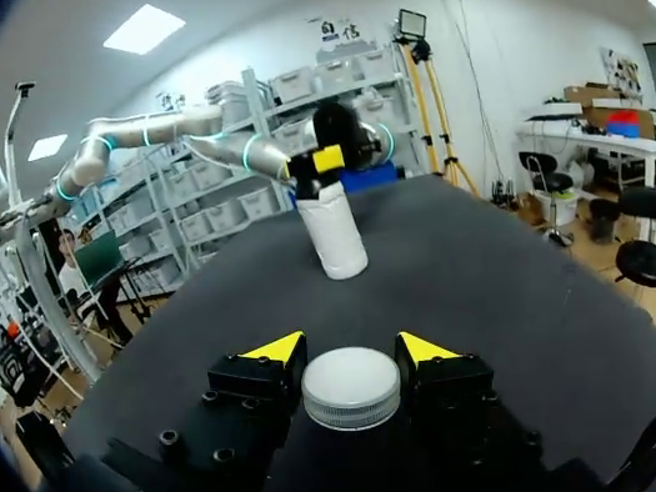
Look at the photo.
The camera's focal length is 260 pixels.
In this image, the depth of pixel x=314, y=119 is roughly 1.2 ft.
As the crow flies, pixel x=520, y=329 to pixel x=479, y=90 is 8.3 ft.
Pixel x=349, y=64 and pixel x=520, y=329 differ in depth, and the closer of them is pixel x=520, y=329.
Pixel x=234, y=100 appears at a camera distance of 5.8 ft.
